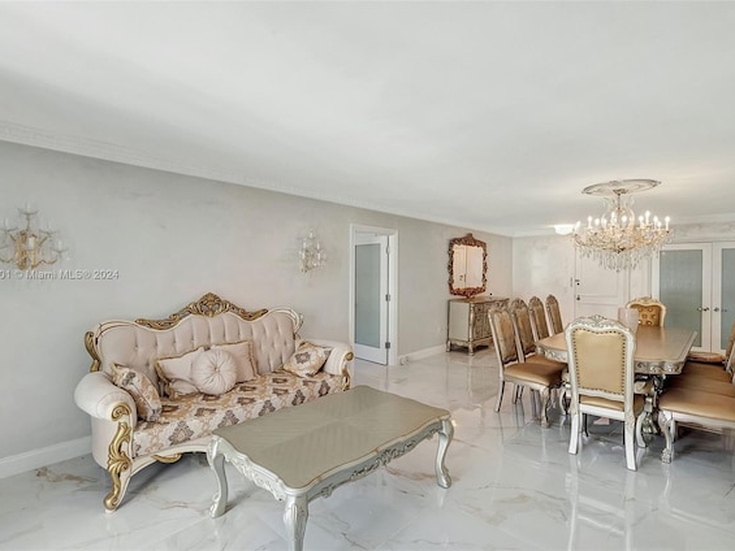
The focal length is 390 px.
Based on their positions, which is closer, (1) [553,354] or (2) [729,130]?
(2) [729,130]

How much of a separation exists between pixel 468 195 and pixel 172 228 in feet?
10.3

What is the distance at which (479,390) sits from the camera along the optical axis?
15.1 ft

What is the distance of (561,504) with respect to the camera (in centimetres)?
233

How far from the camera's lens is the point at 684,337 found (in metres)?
3.96

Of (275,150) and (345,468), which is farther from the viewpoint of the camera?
(275,150)

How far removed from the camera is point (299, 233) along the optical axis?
438 centimetres

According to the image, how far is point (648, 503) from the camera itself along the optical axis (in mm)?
2335

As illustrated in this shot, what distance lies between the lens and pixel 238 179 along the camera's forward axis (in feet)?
12.3

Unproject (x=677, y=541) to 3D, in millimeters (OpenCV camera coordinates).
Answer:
(1587, 1364, 2007)

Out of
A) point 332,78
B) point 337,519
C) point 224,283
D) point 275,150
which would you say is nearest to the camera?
point 332,78

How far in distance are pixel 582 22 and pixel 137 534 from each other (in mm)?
3114

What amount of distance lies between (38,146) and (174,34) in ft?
6.32

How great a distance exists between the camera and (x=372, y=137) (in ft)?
8.70

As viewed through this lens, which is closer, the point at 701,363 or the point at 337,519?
the point at 337,519

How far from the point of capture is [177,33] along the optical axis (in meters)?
1.53

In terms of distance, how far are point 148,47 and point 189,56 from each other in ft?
0.50

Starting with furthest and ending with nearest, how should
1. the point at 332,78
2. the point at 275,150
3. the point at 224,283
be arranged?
the point at 224,283 → the point at 275,150 → the point at 332,78

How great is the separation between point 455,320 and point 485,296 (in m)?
1.22

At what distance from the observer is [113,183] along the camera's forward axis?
308 centimetres

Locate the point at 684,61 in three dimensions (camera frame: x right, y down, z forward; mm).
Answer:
(1367, -922, 1686)

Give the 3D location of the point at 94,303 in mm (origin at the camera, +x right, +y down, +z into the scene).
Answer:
(-2079, 213, 2986)

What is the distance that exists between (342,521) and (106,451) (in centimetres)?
150
